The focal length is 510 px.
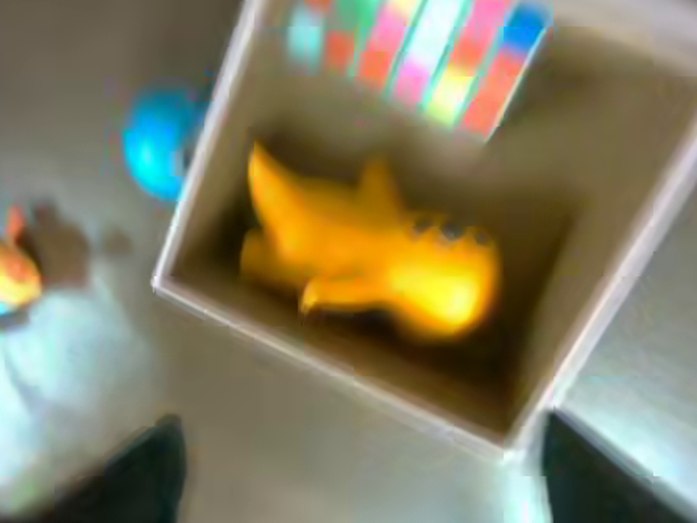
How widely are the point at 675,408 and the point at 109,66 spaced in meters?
0.412

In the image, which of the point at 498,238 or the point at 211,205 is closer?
the point at 211,205

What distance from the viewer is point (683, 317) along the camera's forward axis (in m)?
0.294

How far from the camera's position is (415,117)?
0.965 ft

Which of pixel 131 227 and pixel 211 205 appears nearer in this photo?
pixel 211 205

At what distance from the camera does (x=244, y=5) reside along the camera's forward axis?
0.978ft

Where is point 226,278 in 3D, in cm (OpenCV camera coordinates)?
(-6.5, 0.9, 27.1)

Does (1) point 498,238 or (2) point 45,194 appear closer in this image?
(1) point 498,238

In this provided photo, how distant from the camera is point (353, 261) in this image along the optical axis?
0.824 feet

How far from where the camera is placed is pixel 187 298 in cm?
23.7

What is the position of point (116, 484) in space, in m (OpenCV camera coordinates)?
(-0.031, 0.029, 0.067)

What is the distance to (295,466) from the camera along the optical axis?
360mm

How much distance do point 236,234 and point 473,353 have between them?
16.1 centimetres

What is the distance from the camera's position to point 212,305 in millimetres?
238

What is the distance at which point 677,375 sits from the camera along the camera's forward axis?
0.302 metres

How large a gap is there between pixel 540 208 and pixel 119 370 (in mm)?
308

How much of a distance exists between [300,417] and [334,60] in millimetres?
234

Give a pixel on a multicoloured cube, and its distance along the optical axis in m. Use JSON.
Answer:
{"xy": [417, 32], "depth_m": 0.232}

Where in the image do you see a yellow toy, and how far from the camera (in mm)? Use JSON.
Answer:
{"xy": [370, 250], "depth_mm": 250}
